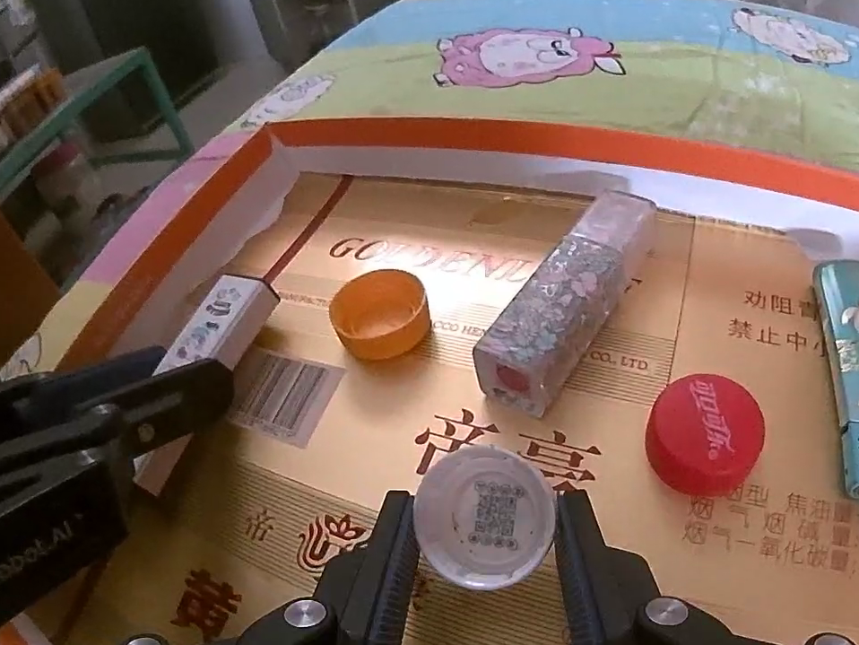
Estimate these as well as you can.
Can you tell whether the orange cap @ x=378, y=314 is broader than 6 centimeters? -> No
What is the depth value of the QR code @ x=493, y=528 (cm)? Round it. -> That's 11 centimeters.
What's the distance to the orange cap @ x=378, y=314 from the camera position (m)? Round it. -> 0.17 meters or so.
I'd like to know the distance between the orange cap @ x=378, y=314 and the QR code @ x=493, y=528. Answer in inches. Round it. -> Around 3 inches, point to point.
